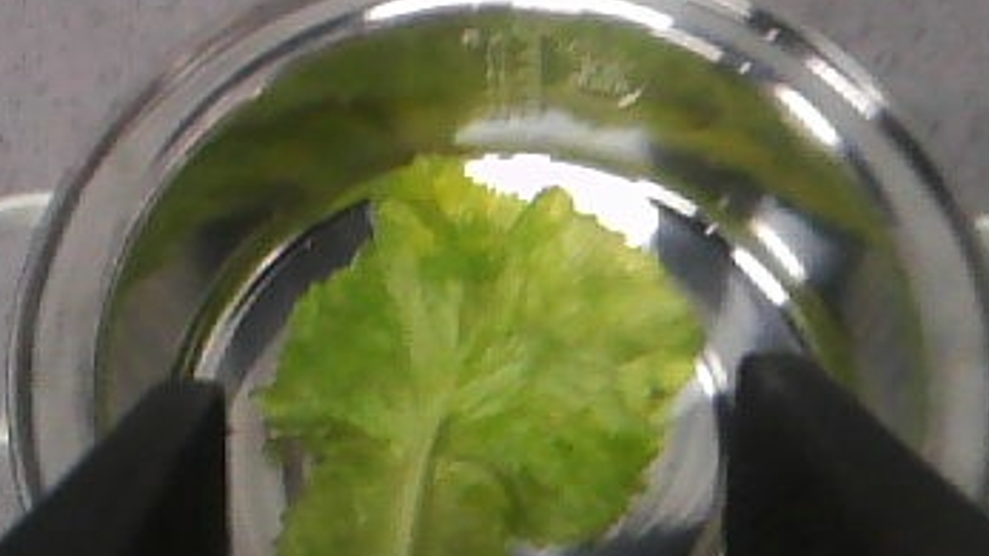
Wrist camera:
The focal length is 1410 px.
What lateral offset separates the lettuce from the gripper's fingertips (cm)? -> right by 0.5 centimeters
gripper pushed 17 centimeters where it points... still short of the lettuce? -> yes
